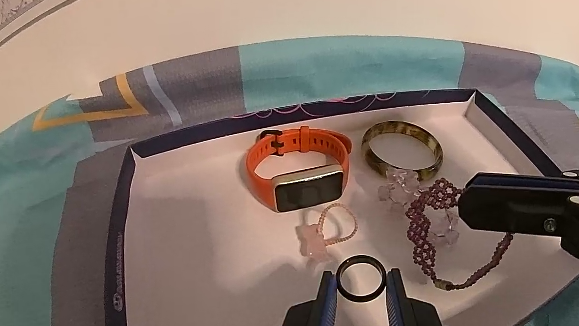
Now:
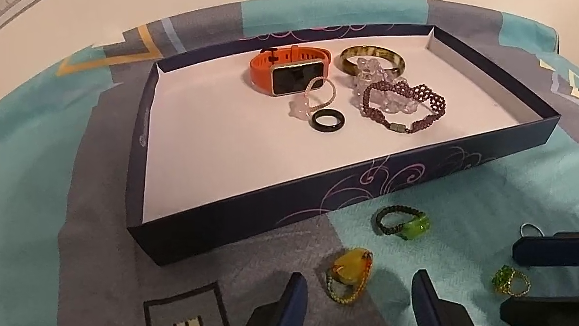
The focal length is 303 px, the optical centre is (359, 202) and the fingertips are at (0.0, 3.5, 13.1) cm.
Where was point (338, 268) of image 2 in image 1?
out of view
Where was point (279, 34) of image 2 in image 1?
[285, 108]
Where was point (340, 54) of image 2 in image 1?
[362, 139]
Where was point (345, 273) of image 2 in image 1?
out of view
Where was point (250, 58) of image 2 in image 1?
[247, 144]
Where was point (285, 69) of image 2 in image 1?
[294, 183]
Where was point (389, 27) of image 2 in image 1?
[423, 95]
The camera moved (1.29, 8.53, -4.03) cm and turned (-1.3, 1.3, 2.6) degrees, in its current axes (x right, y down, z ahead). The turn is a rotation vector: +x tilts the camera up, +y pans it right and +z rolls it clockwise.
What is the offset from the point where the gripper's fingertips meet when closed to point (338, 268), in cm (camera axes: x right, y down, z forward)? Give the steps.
Match in image 1: out of view, so can't triangulate
Depth ≈ 12.8 cm
Right of the camera = (x - centre x) × depth / focal length = (338 - 359) × 12.8 / 303 = -0.9 cm
Down from the camera = (y - centre y) × depth / focal length = (268 - 202) × 12.8 / 303 = 2.8 cm
From the fingertips = (right, down, depth) - fingertips = (-0.9, 2.8, 12.8) - (0.0, 3.5, 13.1) = (-0.9, -0.7, -0.3) cm
Between the fingers? yes
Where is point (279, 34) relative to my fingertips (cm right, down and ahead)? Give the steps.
Match in image 1: (285, 108)
Lens distortion: too large to triangulate
Depth ≈ 23.7 cm
Right of the camera ≈ -7.2 cm
Down from the camera ≈ -15.2 cm
From the fingertips = (right, down, depth) - fingertips = (-7.2, -15.2, 23.7) - (0.0, 3.5, 13.1) = (-7.2, -18.7, 10.6) cm
Between the fingers? no
